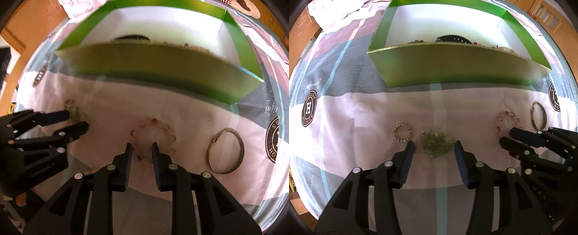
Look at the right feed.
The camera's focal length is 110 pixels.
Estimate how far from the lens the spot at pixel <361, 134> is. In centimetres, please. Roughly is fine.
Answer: It's roughly 12 centimetres from the lens.
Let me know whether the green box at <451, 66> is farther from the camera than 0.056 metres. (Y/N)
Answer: Y
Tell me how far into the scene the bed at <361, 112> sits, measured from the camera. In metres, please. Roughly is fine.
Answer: Around 0.13 metres.
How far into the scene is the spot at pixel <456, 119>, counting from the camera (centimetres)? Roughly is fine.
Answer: The spot at pixel <456, 119> sits about 14 centimetres away.
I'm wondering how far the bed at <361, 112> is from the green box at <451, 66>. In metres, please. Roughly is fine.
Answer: Just about 0.13 metres.
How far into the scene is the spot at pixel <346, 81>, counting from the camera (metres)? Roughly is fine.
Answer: 0.14 metres.
